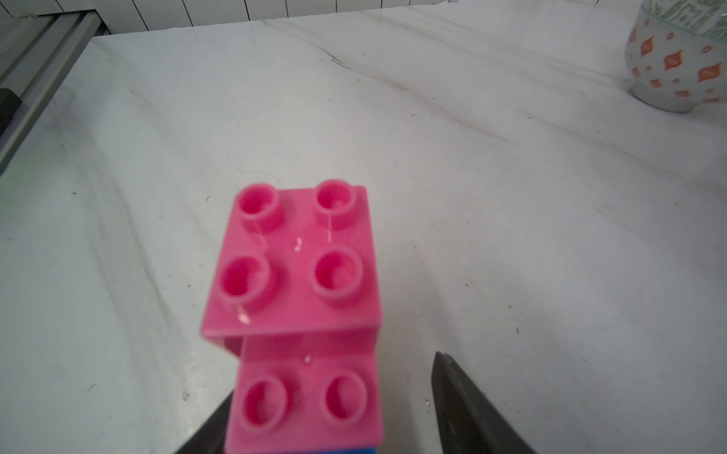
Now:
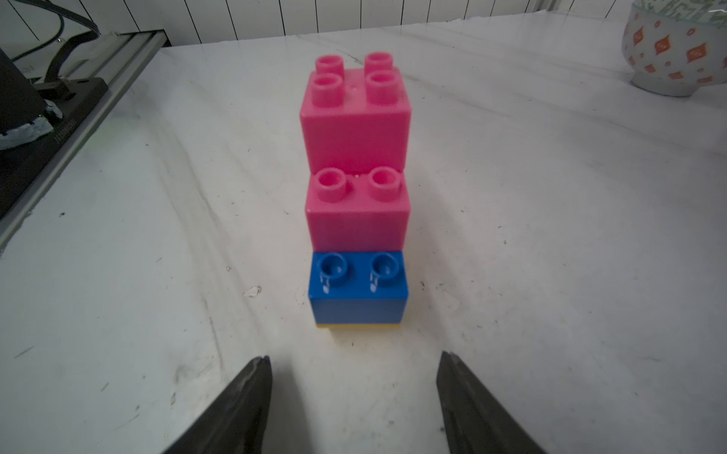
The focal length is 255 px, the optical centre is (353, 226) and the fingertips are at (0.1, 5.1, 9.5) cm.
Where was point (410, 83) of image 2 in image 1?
[397, 93]
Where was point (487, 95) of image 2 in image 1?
[483, 110]
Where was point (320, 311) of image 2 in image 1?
out of view
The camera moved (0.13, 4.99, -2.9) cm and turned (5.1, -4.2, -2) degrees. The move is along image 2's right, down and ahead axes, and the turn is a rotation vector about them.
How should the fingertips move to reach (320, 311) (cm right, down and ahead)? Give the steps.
Same point in image 1: out of view, so can't triangulate
Estimated depth ≈ 8.8 cm
Right of the camera ≈ -1.1 cm
Down from the camera ≈ 2.7 cm
Offset = (right, down, depth) − fingertips = (-1.1, 2.7, 8.8) − (0.1, 5.1, 9.5) = (-1.2, -2.4, -0.7) cm
Would the fingertips close on that exact spot? no
